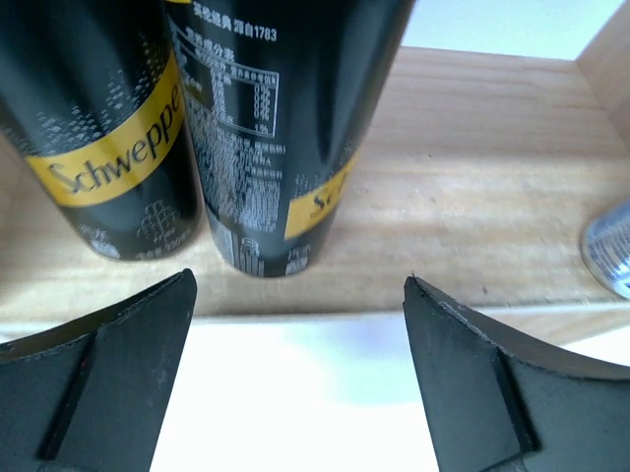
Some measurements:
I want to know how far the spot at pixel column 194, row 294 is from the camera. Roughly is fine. Somewhere near 0.15 meters.
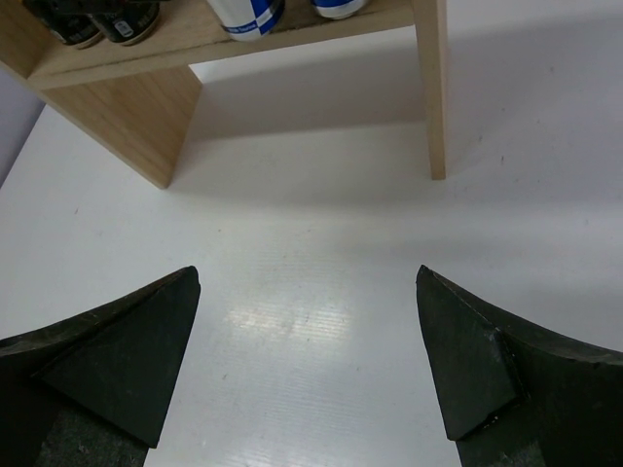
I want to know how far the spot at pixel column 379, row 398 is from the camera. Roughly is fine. Somewhere near 0.35 meters.
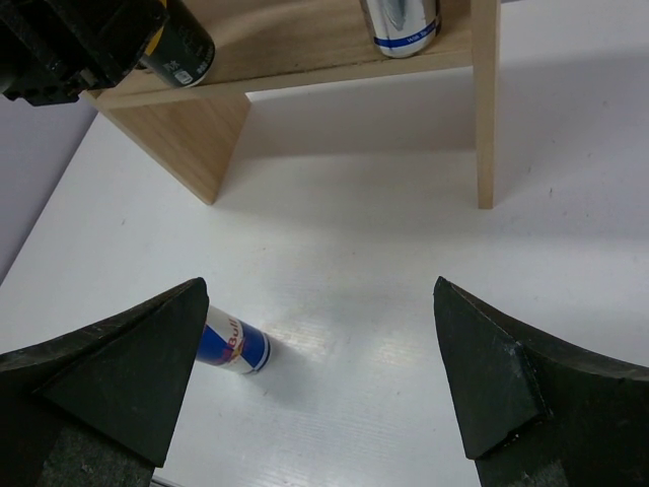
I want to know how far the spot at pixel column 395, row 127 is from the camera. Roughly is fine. Somewhere near 0.54 meters.
